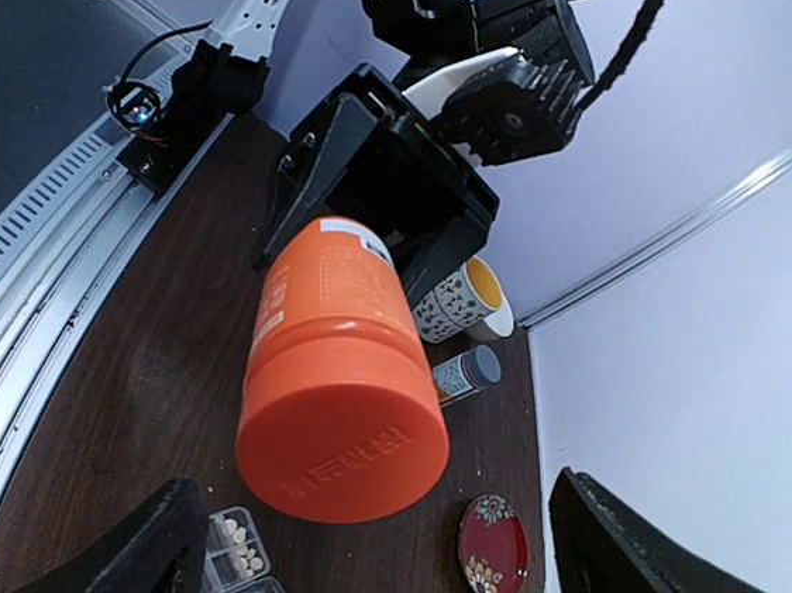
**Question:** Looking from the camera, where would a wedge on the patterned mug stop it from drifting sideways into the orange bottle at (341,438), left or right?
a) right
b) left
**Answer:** b

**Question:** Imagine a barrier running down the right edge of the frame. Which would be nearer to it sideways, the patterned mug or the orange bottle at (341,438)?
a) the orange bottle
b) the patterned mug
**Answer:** b

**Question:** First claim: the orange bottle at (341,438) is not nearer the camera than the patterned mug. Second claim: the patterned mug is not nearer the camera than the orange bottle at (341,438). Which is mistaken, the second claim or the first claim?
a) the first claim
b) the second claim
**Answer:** a

